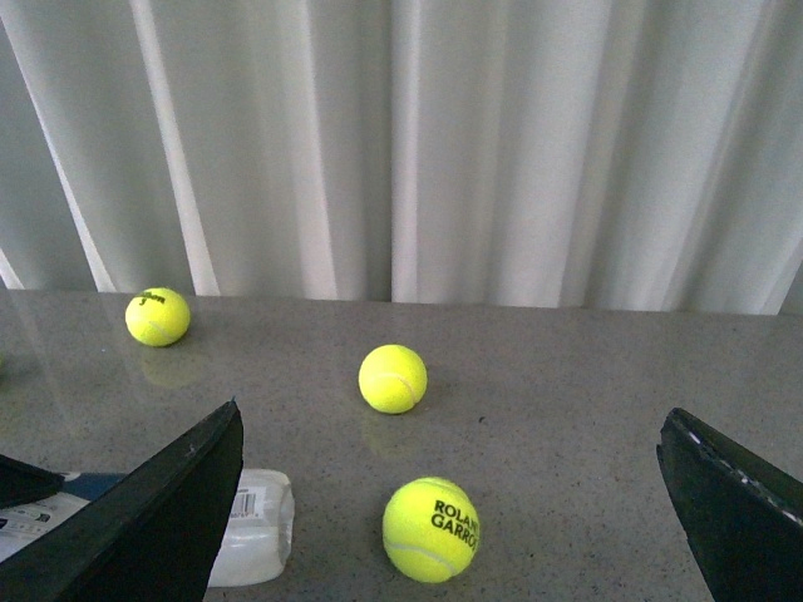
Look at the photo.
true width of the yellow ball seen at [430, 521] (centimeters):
6.5
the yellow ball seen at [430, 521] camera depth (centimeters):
32.7
